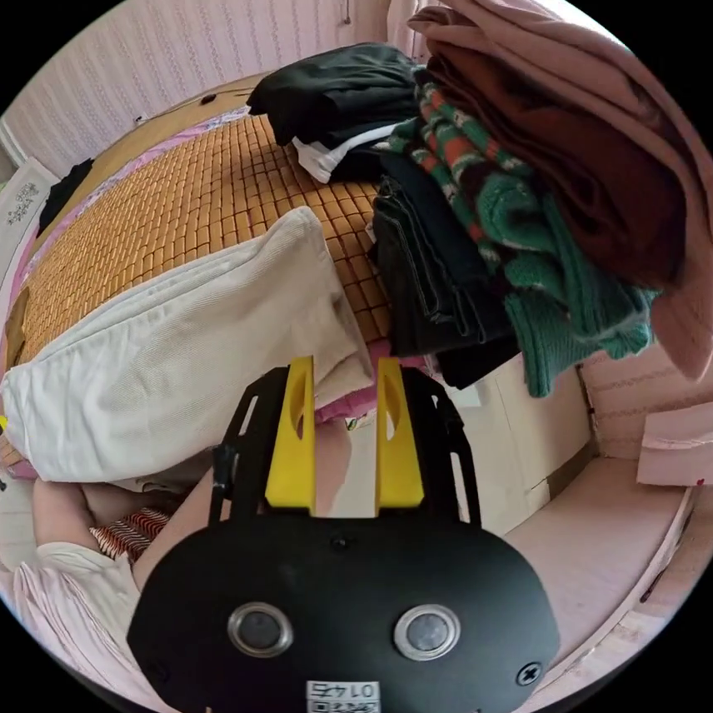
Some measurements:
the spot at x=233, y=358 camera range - 22.9 cm.
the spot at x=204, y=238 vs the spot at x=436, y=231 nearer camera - The spot at x=436, y=231.
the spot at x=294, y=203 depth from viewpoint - 30.2 cm.
